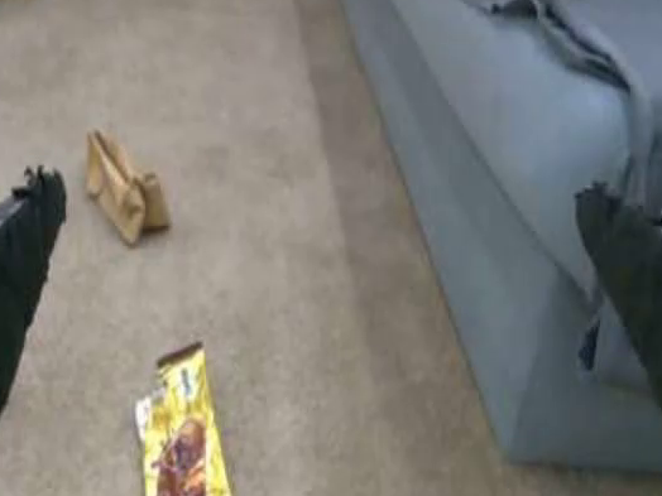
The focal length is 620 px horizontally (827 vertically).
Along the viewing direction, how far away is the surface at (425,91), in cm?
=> 88.0 cm
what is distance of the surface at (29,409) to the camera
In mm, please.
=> 585 mm
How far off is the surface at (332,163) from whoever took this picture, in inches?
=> 40.7 in
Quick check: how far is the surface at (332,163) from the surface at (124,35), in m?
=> 0.602 m
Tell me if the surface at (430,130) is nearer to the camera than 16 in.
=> no
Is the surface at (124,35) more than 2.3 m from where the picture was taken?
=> no
